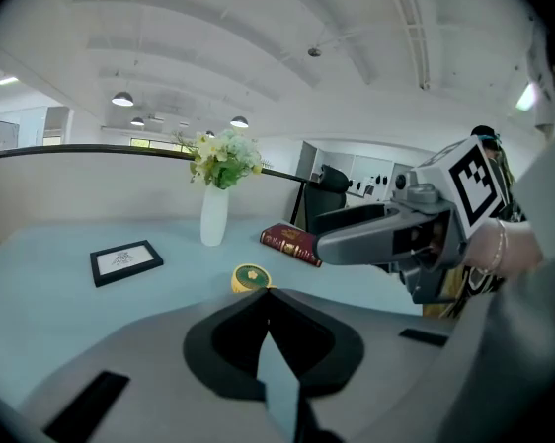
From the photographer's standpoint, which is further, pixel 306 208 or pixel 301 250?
pixel 306 208

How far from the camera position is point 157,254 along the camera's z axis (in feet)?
0.94

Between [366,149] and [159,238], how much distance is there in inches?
187.77

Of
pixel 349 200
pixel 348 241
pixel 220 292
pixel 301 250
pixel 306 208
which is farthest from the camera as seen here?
pixel 349 200

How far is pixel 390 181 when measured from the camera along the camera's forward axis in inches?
139.41

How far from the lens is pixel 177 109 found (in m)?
3.76

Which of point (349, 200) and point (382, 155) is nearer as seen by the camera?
point (349, 200)

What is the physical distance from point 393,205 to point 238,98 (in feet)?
17.45

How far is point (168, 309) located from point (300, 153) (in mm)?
4424

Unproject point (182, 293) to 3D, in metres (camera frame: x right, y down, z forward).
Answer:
(-0.174, 0.137, 0.230)

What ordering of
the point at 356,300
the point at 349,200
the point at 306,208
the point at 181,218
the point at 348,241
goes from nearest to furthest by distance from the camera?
the point at 348,241 < the point at 356,300 < the point at 181,218 < the point at 306,208 < the point at 349,200

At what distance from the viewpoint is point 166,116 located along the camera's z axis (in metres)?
3.78

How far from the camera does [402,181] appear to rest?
0.14 metres

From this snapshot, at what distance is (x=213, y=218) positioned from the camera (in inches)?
15.15

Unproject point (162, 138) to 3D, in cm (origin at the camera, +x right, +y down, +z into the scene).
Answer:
(-417.5, -303.9, 406.0)

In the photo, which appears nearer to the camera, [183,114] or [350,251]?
[350,251]

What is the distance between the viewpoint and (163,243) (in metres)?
0.35

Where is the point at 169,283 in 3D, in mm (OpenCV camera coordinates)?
(-209, 126, 238)

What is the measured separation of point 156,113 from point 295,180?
610.6cm

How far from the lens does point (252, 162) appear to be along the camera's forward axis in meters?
0.34

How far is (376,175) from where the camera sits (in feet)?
12.36

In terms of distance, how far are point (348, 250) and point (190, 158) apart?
60.8 centimetres

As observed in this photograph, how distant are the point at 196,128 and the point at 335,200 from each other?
612.9cm
